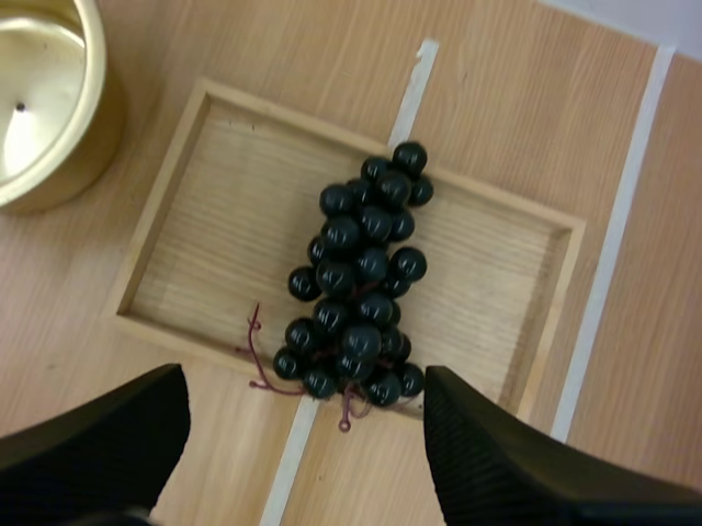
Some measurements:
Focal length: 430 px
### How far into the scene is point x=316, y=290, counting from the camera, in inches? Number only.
9.5

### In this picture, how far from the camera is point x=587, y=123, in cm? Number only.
29.9

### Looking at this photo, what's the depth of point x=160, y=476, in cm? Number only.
10.3

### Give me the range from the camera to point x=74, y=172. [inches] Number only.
9.4

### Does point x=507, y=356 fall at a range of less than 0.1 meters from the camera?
No

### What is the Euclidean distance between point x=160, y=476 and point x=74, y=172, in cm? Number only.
20.6

